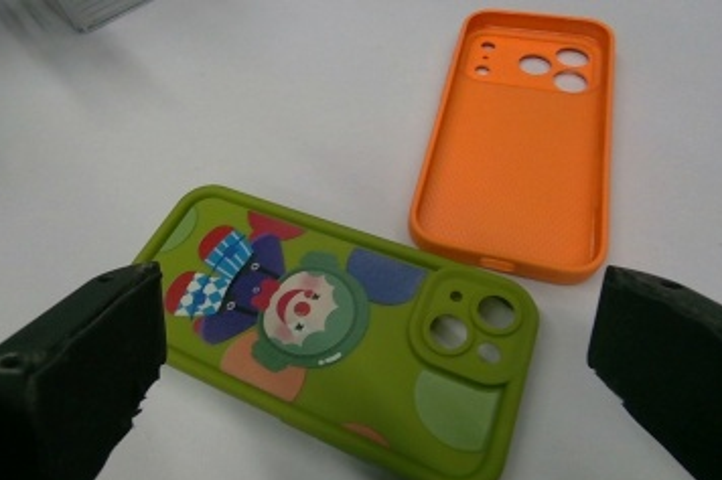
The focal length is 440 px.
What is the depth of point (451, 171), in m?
0.201
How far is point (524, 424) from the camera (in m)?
0.143
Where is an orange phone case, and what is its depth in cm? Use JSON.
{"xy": [516, 146], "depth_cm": 20.4}
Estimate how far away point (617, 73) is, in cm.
22.5
